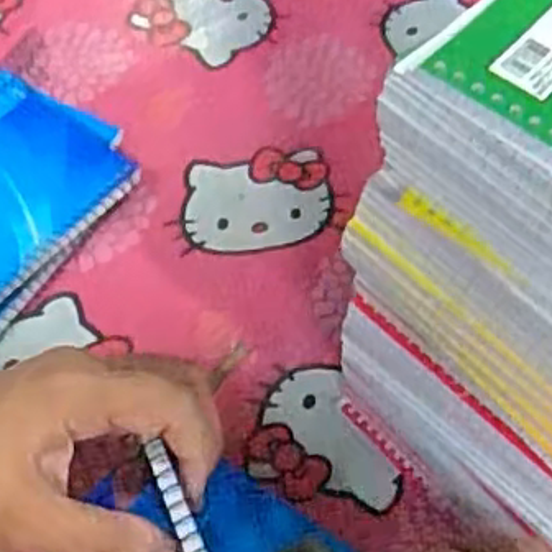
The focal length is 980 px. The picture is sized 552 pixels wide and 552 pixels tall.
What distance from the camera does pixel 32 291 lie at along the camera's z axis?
19.78 inches

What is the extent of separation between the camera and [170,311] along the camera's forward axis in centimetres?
51.0

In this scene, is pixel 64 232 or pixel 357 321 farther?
pixel 64 232

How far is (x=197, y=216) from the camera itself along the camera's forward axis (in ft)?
1.79

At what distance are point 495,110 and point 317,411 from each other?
0.24 metres

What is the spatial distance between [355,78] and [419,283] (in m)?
0.26

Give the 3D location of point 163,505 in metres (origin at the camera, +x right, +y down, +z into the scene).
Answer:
(-0.039, 0.080, 0.340)

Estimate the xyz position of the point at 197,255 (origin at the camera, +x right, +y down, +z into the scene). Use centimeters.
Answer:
(-4.1, -1.0, 53.3)

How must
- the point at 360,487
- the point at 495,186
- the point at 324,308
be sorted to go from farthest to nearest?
the point at 324,308 > the point at 360,487 > the point at 495,186

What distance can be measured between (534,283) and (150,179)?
0.964 feet

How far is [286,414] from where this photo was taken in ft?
1.57

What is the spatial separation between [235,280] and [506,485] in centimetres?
19.9

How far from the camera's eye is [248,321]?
0.51 m

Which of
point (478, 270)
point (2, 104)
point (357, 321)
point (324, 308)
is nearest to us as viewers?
point (478, 270)

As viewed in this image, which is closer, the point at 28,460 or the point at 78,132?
the point at 28,460

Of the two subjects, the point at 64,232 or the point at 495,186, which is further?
the point at 64,232

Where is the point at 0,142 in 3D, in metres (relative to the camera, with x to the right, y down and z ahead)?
(-0.143, -0.069, 0.537)

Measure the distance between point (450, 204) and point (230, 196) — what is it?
24.7 cm

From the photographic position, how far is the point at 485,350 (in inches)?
13.62

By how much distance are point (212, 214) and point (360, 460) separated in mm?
165

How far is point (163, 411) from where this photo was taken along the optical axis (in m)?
0.34

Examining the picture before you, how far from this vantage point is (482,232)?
1.039ft

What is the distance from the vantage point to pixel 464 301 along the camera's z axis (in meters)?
0.34
